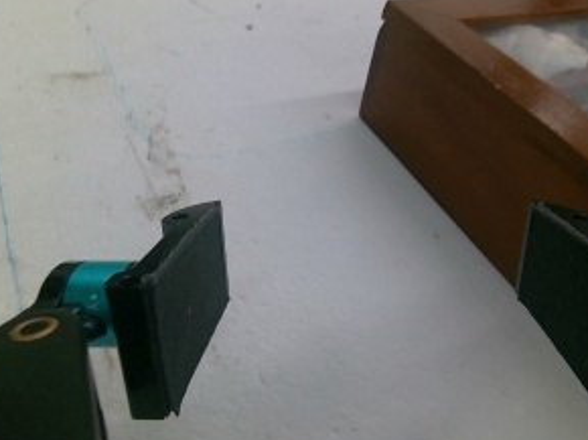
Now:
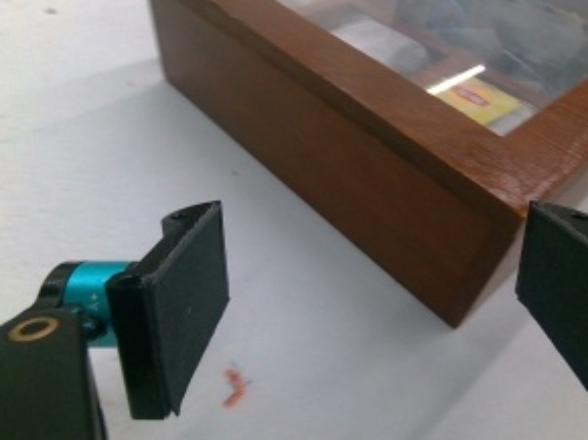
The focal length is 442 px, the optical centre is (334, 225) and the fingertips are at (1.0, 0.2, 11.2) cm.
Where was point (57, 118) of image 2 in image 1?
[260, 141]
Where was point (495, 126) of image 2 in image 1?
out of view
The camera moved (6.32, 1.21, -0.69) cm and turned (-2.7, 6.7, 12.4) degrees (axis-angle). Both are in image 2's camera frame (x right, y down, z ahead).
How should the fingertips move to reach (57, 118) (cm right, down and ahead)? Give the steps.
Same point in image 1: (260, 141)
Lens distortion: small
Without the rotation = (260, 141) rotated by (2.7, -6.7, -12.4) degrees = (185, 141)
Parallax in x = 185 − 57 = 128 px
Pixels from centre = 185 − 334 = -149 px
Depth = (focal length × move right − pixels from centre × move ahead) / parallax = (442 × 6.32 − (-149) × (-0.69)) / 128 = (2793.44 − 102.81) / 128 = 2690.63 / 128 = 21.0 cm
Right of the camera = (x − centre x) × depth / focal length = (57 − 334) × 21.0 / 442 = -13.2 cm
Down from the camera = (y − centre y) × depth / focal length = (118 − 225) × 21.0 / 442 = -5.1 cm
From the fingertips = (right, down, depth) − fingertips = (-13.2, -5.1, 21.0) − (1.0, 0.2, 11.2) = (-14.2, -5.3, 9.8) cm
Would the fingertips close on that exact spot? no
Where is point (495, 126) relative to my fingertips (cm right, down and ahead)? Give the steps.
Same point in image 1: out of view, so can't triangulate
Depth by eye ≈ 14.5 cm
Right of the camera = (x − centre x) × depth / focal length = (495 − 334) × 14.5 / 442 = 5.3 cm
Down from the camera = (y − centre y) × depth / focal length = (126 − 225) × 14.5 / 442 = -3.2 cm
From the fingertips = (right, down, depth) − fingertips = (5.3, -3.2, 14.5) − (1.0, 0.2, 11.2) = (4.3, -3.4, 3.3) cm
Would the fingertips close on that exact spot? no
